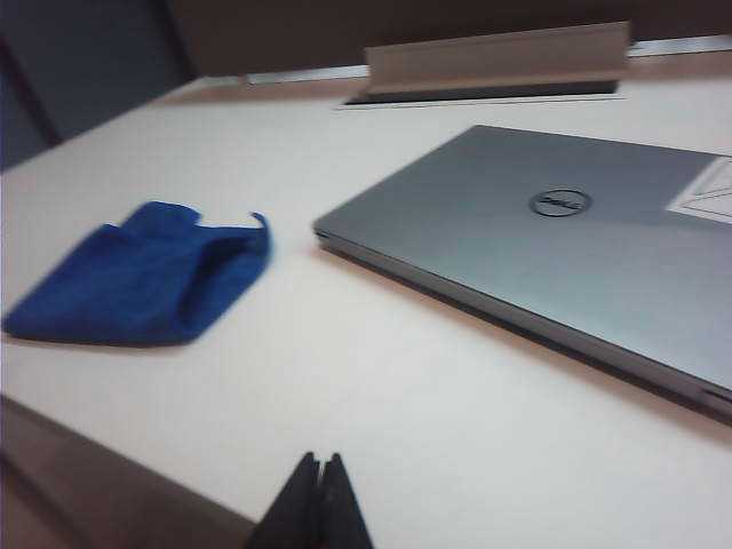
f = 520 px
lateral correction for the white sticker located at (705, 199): right
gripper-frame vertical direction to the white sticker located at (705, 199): down
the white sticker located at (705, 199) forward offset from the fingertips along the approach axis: 259 mm
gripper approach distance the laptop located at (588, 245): 227 mm
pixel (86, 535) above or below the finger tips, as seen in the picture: below
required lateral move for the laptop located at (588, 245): right
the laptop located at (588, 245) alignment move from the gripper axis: 139 mm to the right, then 74 mm down
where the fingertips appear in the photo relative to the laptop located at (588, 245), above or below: below
